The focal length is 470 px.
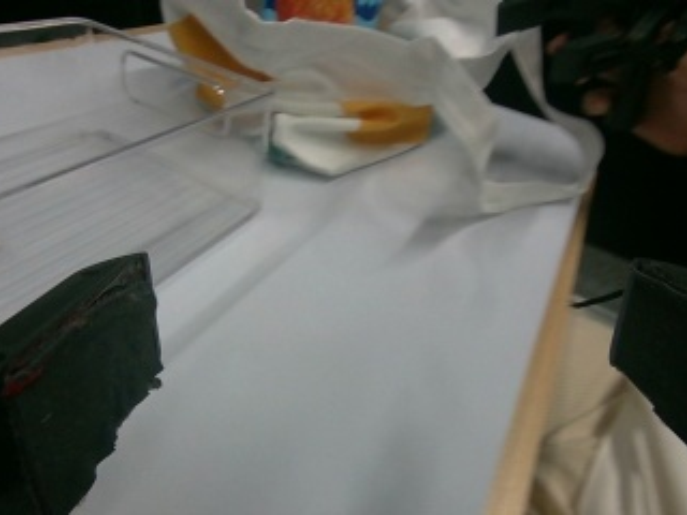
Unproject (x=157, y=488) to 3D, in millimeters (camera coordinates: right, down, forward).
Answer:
(-64, 80, 159)

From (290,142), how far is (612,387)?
0.277 m

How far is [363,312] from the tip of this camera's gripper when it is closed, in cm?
13.3

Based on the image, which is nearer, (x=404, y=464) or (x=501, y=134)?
(x=404, y=464)

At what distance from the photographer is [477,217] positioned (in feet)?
1.126

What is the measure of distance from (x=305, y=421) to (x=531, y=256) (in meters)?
0.201

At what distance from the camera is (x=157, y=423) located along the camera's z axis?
17.7 cm

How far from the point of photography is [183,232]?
269 millimetres

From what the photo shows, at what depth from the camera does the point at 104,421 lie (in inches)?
2.79

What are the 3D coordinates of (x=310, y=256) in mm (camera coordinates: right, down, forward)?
(-19, -1, 274)

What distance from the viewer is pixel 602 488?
239mm

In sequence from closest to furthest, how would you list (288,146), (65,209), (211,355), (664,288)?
(664,288) < (211,355) < (65,209) < (288,146)

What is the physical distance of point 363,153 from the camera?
36.4 centimetres

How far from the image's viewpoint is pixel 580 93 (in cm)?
38.2

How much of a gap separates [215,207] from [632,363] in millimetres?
255

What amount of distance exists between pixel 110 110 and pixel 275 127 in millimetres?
149

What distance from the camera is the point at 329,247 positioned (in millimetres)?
284

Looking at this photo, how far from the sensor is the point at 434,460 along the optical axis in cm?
18.7

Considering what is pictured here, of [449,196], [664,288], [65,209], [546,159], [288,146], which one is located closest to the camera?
[664,288]

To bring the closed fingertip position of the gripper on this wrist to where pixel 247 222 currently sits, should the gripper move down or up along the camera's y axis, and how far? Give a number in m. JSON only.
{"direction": "up", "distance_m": 0.030}

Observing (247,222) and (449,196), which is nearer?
(247,222)

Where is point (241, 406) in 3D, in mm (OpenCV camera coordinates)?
(-42, 61, 190)

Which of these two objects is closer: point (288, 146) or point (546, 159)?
point (288, 146)

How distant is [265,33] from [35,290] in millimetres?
198

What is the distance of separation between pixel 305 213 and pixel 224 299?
0.316 feet

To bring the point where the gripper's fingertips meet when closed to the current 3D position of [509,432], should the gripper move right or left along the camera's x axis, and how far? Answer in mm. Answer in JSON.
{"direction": "right", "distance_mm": 64}

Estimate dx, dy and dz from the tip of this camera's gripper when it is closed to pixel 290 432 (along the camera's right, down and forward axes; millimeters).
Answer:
(-30, 62, 71)
